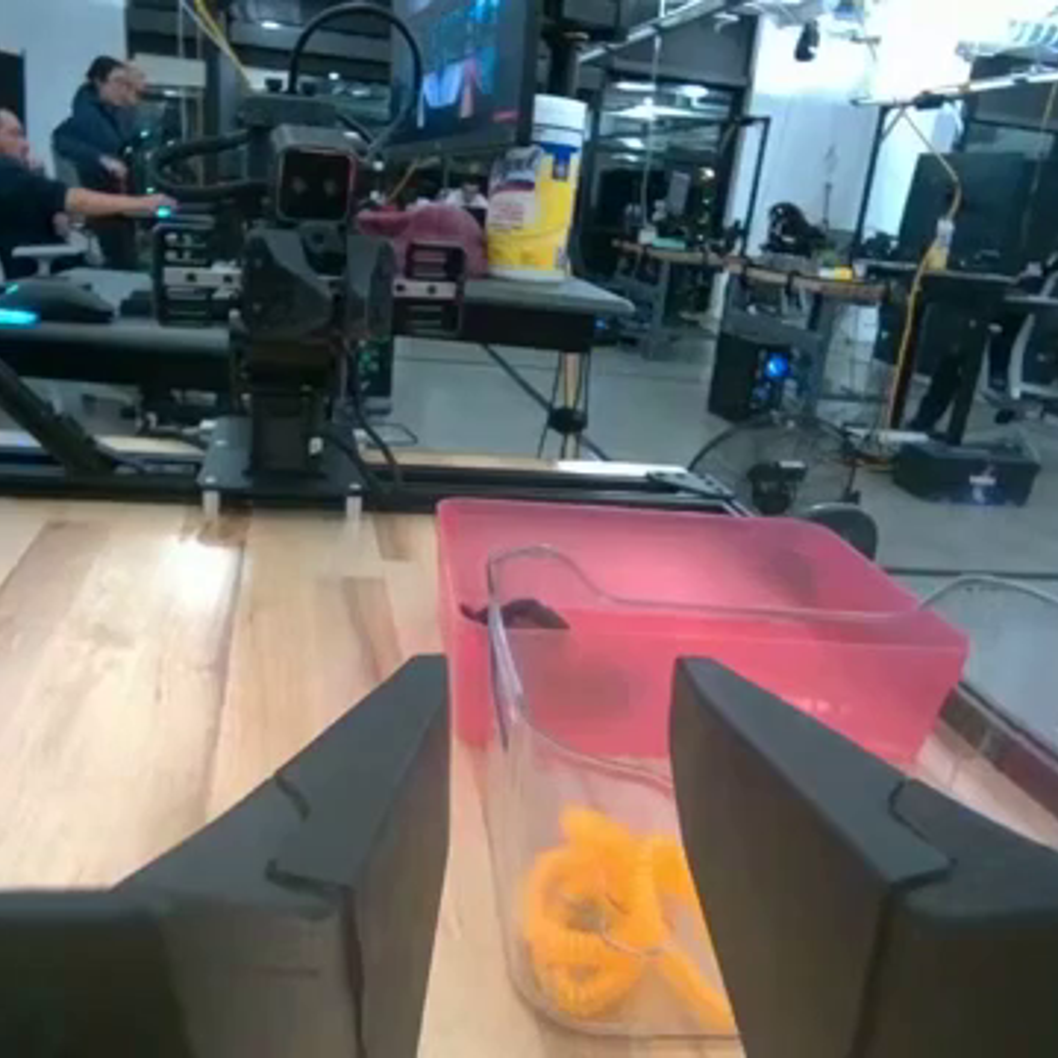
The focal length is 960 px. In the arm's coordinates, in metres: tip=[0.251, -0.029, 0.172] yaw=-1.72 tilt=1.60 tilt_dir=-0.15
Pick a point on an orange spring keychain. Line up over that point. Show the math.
Orange spring keychain: at (601, 880)
Spot straight below the gripper: below the image
Gap right in the image ≈ 0.050 m
Gap up in the image ≈ 0.177 m
Image right, in the arm's axes = (cos(yaw), sin(yaw)) = (cos(-1.72), sin(-1.72)) = (-0.149, -0.989)
Image up, in the arm's axes = (-sin(yaw), cos(yaw)) = (0.989, -0.149)
Move = gap right × image right + gap up × image up = 0.050 × (-0.149, -0.989) + 0.177 × (0.989, -0.149) = (0.168, -0.076) m
New position = tip + move = (0.251, -0.029) + (0.168, -0.076) = (0.419, -0.105) m
Distance to move = √(0.168² + (-0.076)²) = 0.184 m
Lined up before moving (within 0.02 m)? 0.184 ≥ 0.02, so no
